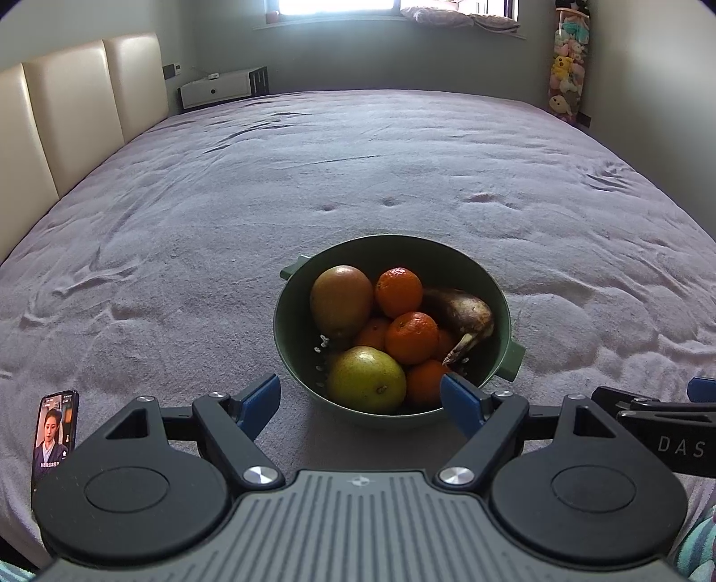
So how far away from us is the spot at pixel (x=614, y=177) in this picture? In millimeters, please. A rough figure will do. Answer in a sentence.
I'd estimate 710 millimeters.
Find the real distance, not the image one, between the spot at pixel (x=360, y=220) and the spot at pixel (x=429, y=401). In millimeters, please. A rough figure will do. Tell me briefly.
Somewhere around 324 millimeters.
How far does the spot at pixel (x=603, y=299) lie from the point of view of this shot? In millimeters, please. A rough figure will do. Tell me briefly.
Close to 365 millimeters.
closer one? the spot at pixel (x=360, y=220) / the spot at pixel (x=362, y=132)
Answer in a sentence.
The spot at pixel (x=360, y=220) is nearer the lens.
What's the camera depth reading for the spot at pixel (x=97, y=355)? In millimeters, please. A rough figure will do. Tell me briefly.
Approximately 322 millimeters.
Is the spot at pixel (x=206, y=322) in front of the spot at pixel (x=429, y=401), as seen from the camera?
no
